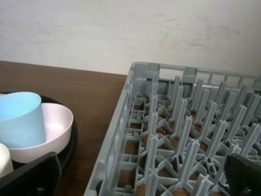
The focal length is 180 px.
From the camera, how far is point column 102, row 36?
That's 58.0 centimeters.

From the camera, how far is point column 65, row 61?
That's 64.5 centimeters.

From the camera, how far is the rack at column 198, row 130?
That's 36.8 centimeters.

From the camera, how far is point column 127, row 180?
That's 26.6 centimeters.

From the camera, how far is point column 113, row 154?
That's 21.7 centimeters.

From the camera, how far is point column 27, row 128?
That's 27.8 centimeters.

